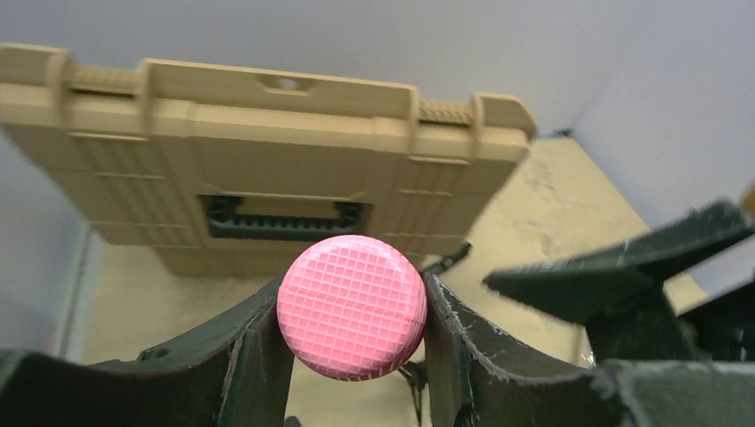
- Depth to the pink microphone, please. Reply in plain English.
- 0.095 m from the camera.
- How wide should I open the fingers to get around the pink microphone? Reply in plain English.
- 0.042 m, roughly.
